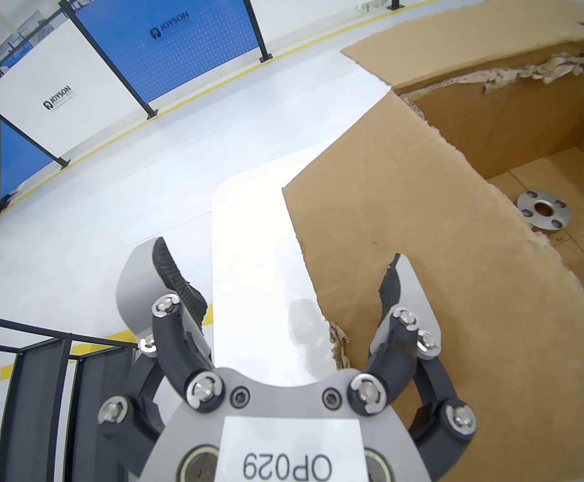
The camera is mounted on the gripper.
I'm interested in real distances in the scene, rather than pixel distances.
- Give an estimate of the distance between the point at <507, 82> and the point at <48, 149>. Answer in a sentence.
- The distance separating the point at <507, 82> and the point at <48, 149> is roughly 384.2 cm.
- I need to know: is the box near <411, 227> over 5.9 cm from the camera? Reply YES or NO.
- YES
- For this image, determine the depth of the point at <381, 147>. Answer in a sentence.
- The range from the camera to the point at <381, 147> is 15.1 cm.
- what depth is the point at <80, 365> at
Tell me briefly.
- The point at <80, 365> sits 101.6 cm from the camera.
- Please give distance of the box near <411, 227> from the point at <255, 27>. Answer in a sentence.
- The direct distance between the box near <411, 227> and the point at <255, 27> works out to 287.2 cm.
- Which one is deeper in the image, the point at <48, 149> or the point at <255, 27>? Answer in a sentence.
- Measured from the camera, the farther of the point at <255, 27> and the point at <48, 149> is the point at <48, 149>.
